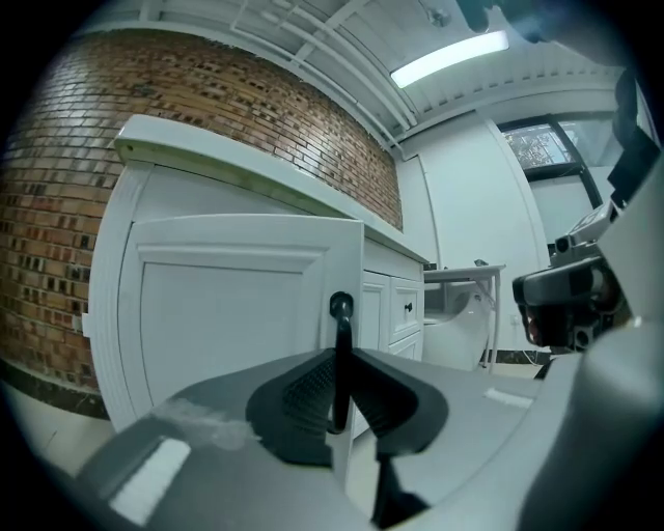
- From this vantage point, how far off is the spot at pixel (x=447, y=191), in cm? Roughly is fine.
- About 133cm.
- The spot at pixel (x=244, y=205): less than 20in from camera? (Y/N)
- Y
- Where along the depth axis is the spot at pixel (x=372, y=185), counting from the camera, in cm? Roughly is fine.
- Roughly 134cm.
